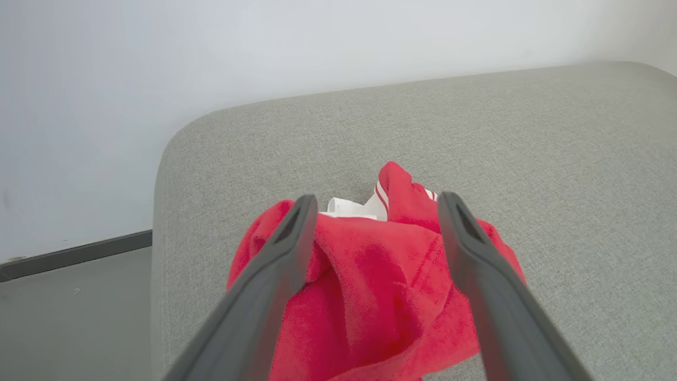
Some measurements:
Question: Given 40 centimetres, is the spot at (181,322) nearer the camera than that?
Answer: yep

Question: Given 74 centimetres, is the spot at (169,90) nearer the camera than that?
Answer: yep

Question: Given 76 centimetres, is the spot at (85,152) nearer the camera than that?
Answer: yep

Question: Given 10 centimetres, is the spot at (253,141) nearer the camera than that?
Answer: nope

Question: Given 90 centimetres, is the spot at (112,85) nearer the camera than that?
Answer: yep

